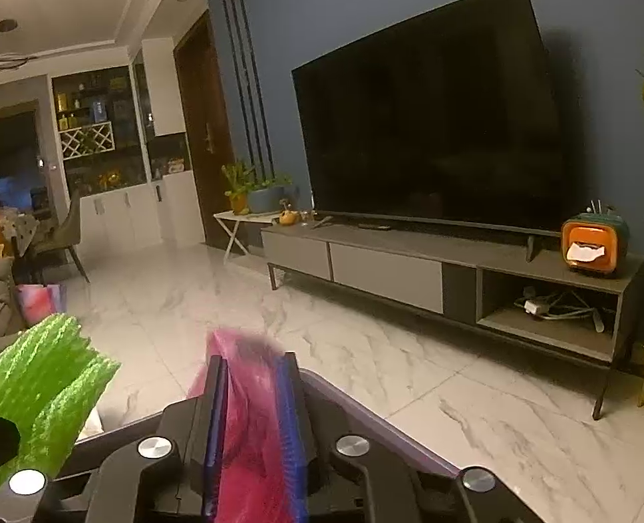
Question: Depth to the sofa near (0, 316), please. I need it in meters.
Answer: Approx. 1.40 m.

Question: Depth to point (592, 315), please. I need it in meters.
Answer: Approx. 1.10 m.

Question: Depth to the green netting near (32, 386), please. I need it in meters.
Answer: Approx. 0.13 m.

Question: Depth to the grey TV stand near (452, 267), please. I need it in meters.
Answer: Approx. 1.32 m.

